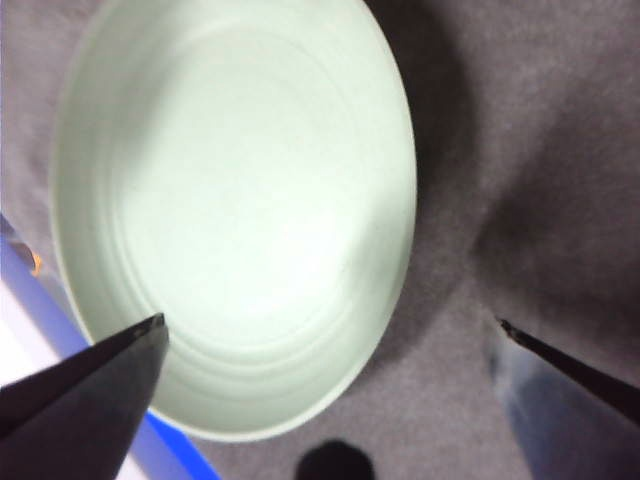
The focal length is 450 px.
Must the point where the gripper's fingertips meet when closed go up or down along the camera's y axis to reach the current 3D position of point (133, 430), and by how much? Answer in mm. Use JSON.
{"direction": "down", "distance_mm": 21}

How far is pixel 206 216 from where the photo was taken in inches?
8.07

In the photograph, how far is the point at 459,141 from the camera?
14.9cm

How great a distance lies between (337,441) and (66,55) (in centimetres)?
26.1

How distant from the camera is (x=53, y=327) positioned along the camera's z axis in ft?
0.96

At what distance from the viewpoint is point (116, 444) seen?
104mm

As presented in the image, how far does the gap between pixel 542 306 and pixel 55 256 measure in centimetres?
27.7

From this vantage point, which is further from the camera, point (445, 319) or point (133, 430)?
point (445, 319)

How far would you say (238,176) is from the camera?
0.634 ft

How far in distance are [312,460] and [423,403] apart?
59 millimetres

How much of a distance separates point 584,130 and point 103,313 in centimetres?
22.2

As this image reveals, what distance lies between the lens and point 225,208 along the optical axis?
198 millimetres

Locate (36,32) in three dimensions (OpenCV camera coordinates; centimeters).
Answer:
(-18.3, -13.0, 28.2)

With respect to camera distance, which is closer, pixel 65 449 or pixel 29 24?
pixel 65 449

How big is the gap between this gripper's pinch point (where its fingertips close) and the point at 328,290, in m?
0.04

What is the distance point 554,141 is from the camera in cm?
13.5

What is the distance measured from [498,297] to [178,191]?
149mm

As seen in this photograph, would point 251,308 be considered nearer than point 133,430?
No

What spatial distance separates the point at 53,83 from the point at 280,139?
7.21 inches

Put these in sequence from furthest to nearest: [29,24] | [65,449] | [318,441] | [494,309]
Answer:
[29,24], [318,441], [494,309], [65,449]

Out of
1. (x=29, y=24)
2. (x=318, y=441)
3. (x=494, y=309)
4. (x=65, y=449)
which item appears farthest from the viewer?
(x=29, y=24)

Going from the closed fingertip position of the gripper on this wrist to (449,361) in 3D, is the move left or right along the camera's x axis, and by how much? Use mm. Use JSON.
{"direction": "right", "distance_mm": 42}

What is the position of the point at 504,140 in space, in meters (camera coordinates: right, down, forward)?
(0.055, -0.031, 0.142)

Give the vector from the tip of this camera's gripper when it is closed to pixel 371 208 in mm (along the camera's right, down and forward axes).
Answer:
(15, -36, 17)

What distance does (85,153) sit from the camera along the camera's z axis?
23.3 centimetres

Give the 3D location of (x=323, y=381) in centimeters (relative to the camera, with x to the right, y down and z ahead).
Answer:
(-0.2, 5.0, 15.9)

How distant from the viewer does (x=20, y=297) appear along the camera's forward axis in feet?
1.02
